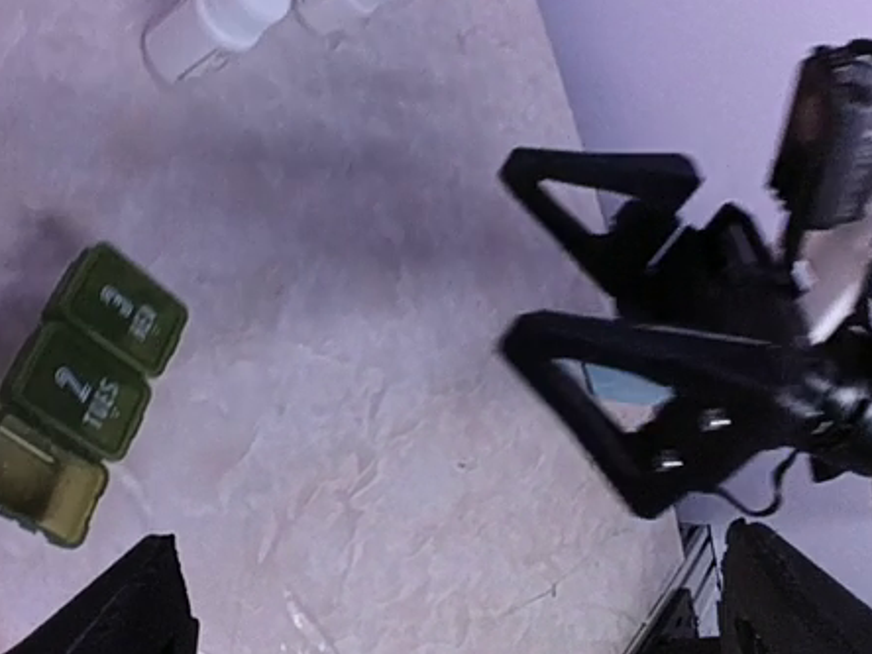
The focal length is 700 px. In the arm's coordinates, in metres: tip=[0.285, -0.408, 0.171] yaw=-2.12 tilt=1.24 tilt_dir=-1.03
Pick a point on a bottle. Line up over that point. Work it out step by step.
Bottle: at (228, 12)
Going straight down, the gripper lands at: (55, 558)
Gap right in the image ≈ -0.004 m
Gap up in the image ≈ 0.186 m
Image right, in the arm's axes = (cos(yaw), sin(yaw)) = (cos(-2.12), sin(-2.12)) = (-0.522, -0.853)
Image up, in the arm's axes = (-sin(yaw), cos(yaw)) = (0.853, -0.522)
Move = gap right · image right + gap up · image up = -0.004 · (-0.522, -0.853) + 0.186 · (0.853, -0.522) = (0.161, -0.094) m
Target = tip + move = (0.285, -0.408) + (0.161, -0.094) = (0.446, -0.502) m
Length of the move = √(0.161² + (-0.094)²) = 0.186 m
Lined up before moving (within 0.02 m)? 0.186 ≥ 0.02, so no
